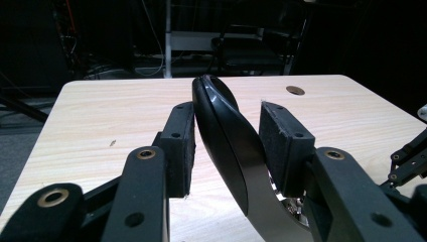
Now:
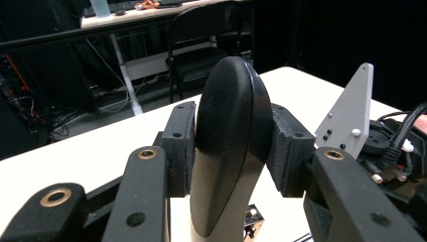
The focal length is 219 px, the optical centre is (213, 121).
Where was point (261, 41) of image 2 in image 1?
[309, 48]
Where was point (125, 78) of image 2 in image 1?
[167, 46]
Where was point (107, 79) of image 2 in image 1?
[147, 42]
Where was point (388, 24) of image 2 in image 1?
out of view
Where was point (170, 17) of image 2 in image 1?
out of view
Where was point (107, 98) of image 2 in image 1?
[141, 61]
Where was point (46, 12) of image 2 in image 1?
out of view
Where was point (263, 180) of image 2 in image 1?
hidden
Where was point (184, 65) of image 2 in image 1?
[230, 49]
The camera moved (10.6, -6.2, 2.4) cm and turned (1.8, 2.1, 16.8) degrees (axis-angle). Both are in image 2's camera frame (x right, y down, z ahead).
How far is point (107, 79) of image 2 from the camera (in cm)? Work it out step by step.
Match in image 1: (147, 42)
Lens distortion: small
With the camera's turn undone = (147, 42) rotated by (-1.8, -2.1, -16.8) degrees = (120, 72)
Shift in x = 120 - 107 = 13 px
Pixels from centre = 120 - 213 = -93 px
Depth = (focal length · move right - pixels from centre · move ahead) / shift = (219 · 10.6 - (-93) · 2.4) / 13 = (2321.4 - (-223.2)) / 13 = 2544.6 / 13 = 195.7 cm
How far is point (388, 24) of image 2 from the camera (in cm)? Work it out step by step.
Match in image 1: out of view, so can't triangulate
Depth ≈ 95.4 cm
